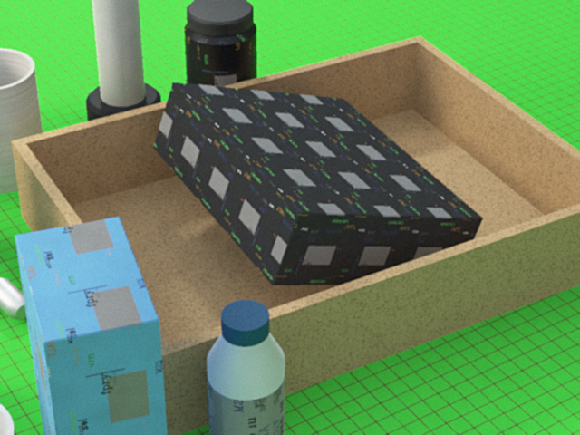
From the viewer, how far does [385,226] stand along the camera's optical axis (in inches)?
36.05

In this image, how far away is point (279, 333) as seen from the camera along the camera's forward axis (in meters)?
0.853

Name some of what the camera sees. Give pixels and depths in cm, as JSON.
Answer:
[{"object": "bottle", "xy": [246, 374], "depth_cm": 77.4}]

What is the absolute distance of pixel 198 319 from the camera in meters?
0.952

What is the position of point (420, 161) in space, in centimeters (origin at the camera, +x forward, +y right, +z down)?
(113.7, 11.9, -5.1)

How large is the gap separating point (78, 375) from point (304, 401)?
0.226m

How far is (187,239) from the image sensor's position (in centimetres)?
103.6

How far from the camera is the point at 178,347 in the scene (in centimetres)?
81.7

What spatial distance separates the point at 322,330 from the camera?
0.873 m

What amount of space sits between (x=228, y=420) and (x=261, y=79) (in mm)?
405

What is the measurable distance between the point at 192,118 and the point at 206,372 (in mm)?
237

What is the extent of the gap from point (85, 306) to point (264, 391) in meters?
0.137

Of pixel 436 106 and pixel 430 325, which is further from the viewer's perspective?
pixel 436 106

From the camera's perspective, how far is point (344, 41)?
4.385ft

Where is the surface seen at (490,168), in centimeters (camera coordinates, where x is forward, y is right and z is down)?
(112.2, 18.0, -4.4)

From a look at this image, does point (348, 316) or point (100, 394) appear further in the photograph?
point (348, 316)

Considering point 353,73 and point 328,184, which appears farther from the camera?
point 353,73

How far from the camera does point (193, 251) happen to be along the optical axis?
102.3 cm
